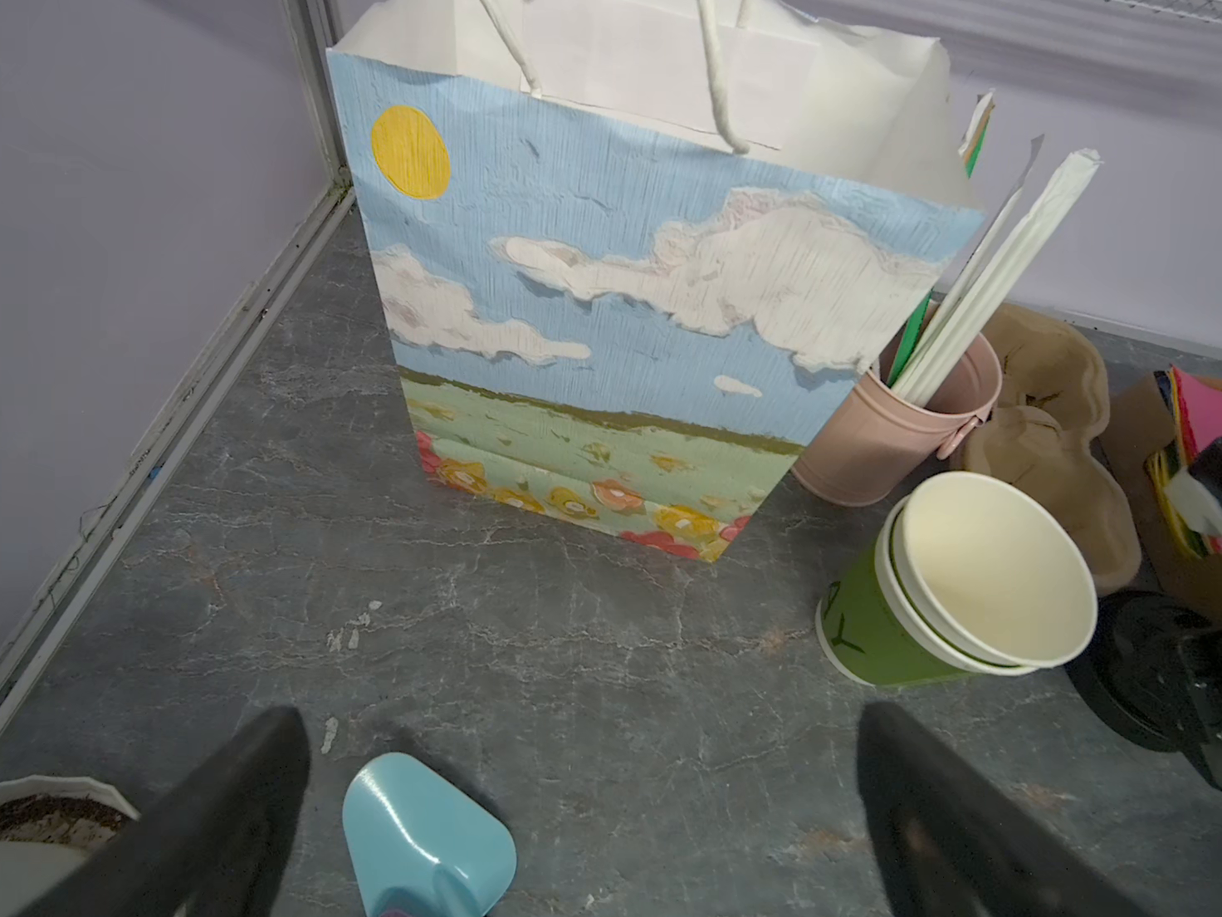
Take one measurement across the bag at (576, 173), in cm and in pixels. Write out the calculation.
Actual size ≈ 22.1 cm
Endpoints: (368, 10), (850, 389)
Size in pixels = √((850 − 368)² + (389 − 10)²) = 613 px
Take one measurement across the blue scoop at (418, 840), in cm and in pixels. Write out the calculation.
Actual size ≈ 8.2 cm
Endpoints: (346, 840), (512, 840)
Size in pixels = 512 − 346 = 166 px
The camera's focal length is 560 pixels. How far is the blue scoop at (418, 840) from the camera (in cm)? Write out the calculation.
Depth = focal length × actual size ÷ size in pixels = 560 × 8.2 ÷ 166 = 27.7 cm
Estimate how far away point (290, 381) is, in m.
0.43
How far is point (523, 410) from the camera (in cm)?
29.7
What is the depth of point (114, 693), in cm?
31.5
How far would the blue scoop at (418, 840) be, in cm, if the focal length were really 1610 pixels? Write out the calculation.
Depth = focal length × actual size ÷ size in pixels = 1610 × 8.2 ÷ 166 = 79.5 cm
